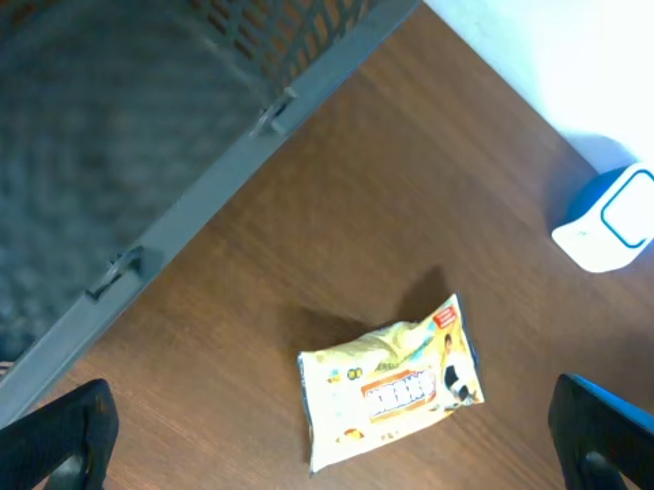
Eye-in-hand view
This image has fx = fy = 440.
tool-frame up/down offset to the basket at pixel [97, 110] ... 0.2 cm up
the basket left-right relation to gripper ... Left
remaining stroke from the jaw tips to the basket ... 37.1 cm
